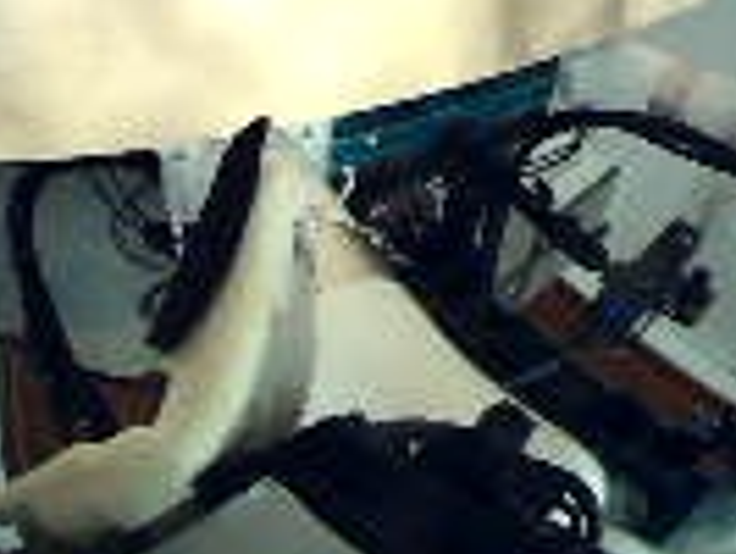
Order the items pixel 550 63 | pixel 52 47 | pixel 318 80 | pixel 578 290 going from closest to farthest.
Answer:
pixel 52 47
pixel 318 80
pixel 550 63
pixel 578 290

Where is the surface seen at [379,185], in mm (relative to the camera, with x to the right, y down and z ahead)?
(11, -93, 458)

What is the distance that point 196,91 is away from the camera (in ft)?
0.744

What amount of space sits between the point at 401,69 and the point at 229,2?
0.470 feet

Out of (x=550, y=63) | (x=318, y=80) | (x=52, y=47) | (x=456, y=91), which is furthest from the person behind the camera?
(x=550, y=63)

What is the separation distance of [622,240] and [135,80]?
170.4cm

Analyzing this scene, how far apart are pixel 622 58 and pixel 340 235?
1.374ft

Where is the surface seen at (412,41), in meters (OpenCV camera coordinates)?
(0.034, -0.160, 0.273)

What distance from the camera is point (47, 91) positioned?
188mm

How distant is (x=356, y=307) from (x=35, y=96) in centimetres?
19.9

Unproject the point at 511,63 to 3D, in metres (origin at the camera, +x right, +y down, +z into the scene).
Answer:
(0.137, -0.178, 0.354)

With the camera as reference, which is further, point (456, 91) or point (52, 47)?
point (456, 91)

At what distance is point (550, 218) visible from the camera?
0.397 meters

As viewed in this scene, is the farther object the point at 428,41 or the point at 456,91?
the point at 456,91

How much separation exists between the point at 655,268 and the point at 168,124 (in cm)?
36.4

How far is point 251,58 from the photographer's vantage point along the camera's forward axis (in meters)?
0.224

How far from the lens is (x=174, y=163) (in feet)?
0.984

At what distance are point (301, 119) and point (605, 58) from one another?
1.305 feet

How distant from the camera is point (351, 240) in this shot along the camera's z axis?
0.259 m

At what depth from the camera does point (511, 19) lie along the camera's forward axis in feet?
1.017

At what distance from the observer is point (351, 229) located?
26.8cm

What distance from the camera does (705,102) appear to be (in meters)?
0.387
